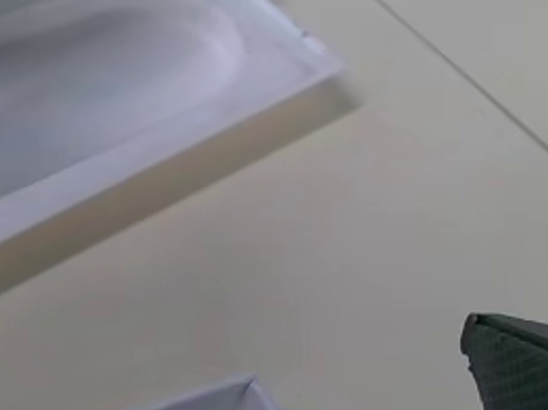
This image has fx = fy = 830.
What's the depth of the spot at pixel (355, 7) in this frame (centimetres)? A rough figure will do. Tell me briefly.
The camera sees the spot at pixel (355, 7) at a depth of 32 centimetres.
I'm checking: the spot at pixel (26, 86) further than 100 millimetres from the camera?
yes
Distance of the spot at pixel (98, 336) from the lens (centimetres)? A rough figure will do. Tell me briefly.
The spot at pixel (98, 336) is at a depth of 20 centimetres.
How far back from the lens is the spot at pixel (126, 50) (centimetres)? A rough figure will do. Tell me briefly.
The spot at pixel (126, 50) lies at roughly 27 centimetres from the camera.
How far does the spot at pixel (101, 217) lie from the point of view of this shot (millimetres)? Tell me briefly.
The camera sees the spot at pixel (101, 217) at a depth of 223 millimetres.
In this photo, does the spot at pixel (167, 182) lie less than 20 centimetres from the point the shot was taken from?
no
